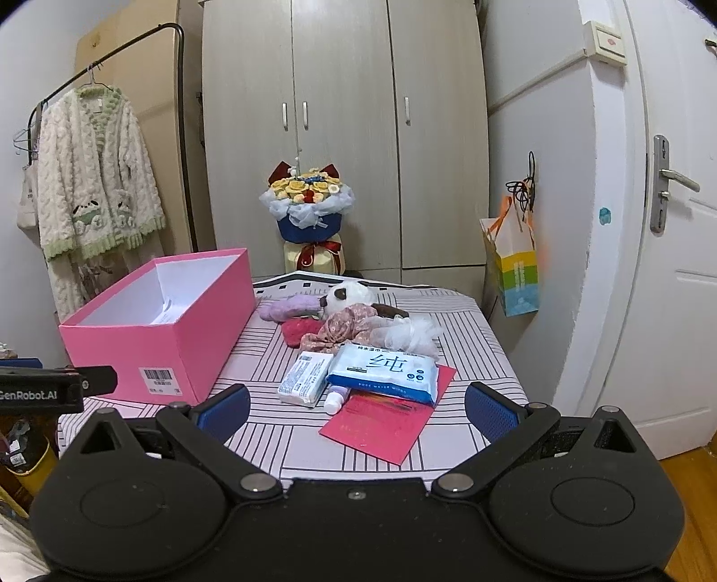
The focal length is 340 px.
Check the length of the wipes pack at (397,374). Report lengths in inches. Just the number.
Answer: 4.8
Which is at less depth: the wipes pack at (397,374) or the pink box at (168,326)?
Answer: pink box
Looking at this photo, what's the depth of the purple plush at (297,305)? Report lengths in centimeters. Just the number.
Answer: 48.4
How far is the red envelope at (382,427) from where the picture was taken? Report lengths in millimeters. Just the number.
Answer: 322
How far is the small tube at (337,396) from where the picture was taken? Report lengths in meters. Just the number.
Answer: 0.351
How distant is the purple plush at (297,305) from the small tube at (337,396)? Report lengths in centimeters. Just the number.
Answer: 17.9
